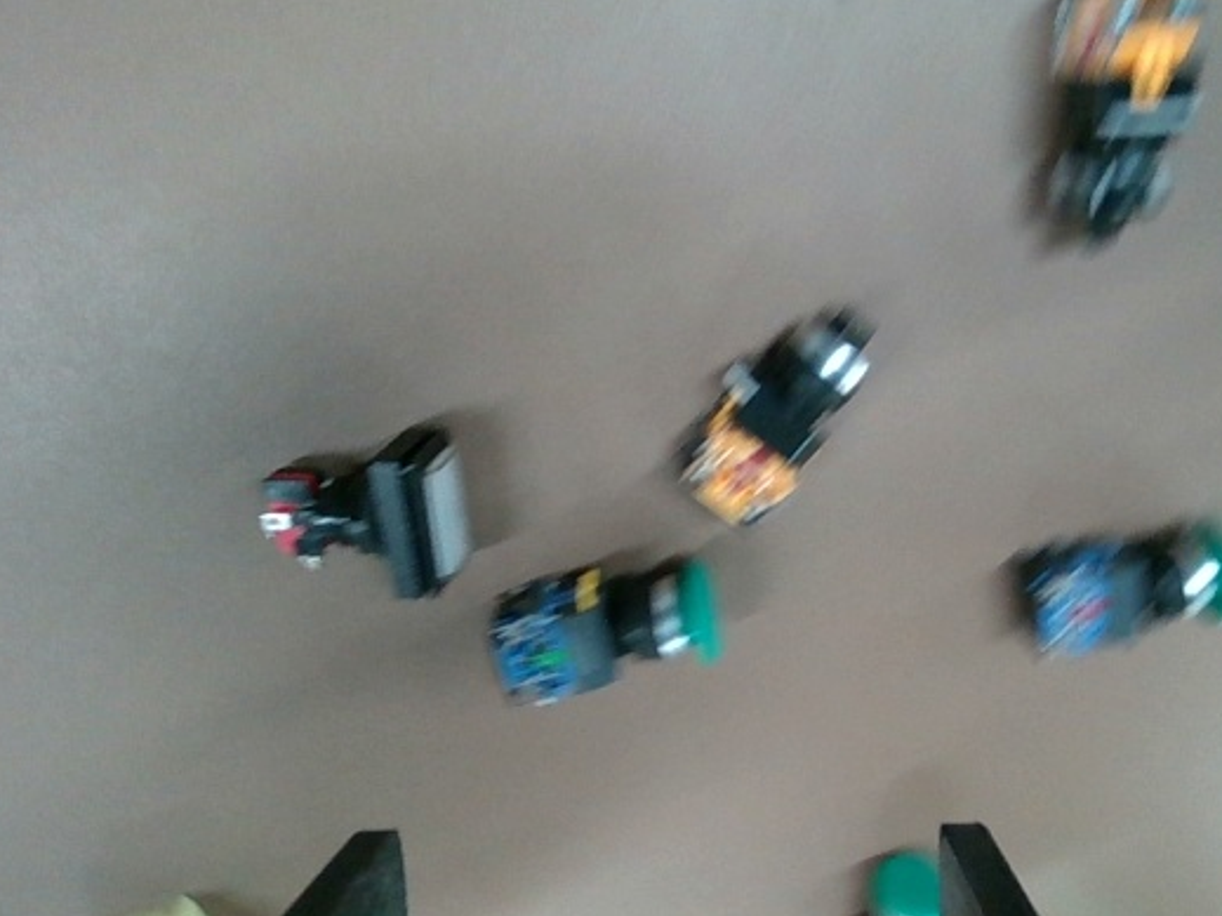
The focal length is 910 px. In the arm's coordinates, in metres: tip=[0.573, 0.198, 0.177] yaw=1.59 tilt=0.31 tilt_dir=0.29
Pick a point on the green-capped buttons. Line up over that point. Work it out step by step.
Green-capped buttons: at (599, 625)
Where the gripper would land: (652, 475)
Error right in the picture ≈ -0.021 m
Error up in the picture ≈ -0.044 m
Picture right, in the arm's axes = (cos(yaw), sin(yaw)) = (cos(1.59), sin(1.59)) = (-0.019, 1.000)
Picture up, in the arm's axes = (-sin(yaw), cos(yaw)) = (-1.000, -0.019)
Move = error right × picture right + error up × picture up = -0.021 × (-0.019, 1.000) + (-0.044) × (-1.000, -0.019) = (0.044, -0.020) m
Goal = tip + move = (0.573, 0.198) + (0.044, -0.020) = (0.617, 0.178) m
Distance to move = √(0.044² + (-0.020)²) = 0.048 m
Lined up before the move (within 0.02 m)? 0.048 ≥ 0.02, so no
